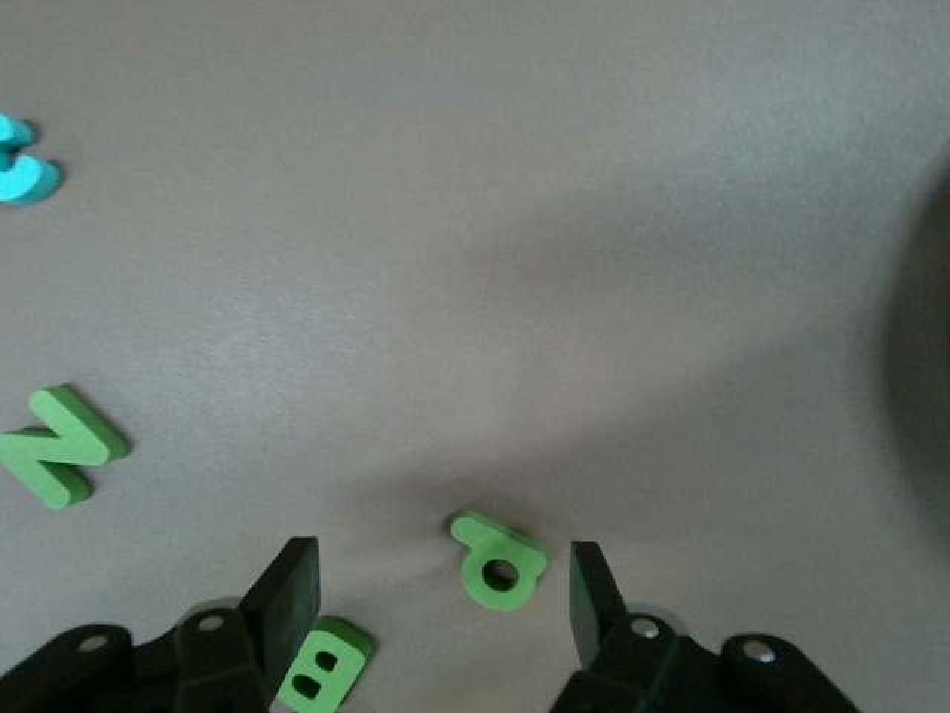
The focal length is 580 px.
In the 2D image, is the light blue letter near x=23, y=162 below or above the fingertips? The light blue letter near x=23, y=162 appears above the fingertips in the 2D image.
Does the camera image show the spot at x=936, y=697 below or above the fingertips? The spot at x=936, y=697 appears below the fingertips in the camera image.
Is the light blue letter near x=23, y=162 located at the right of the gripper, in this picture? no
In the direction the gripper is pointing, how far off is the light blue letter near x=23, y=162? Looks like 1.8 centimeters.
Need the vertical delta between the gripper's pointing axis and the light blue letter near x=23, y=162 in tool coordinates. Shift 12.1 centimeters up to line up.
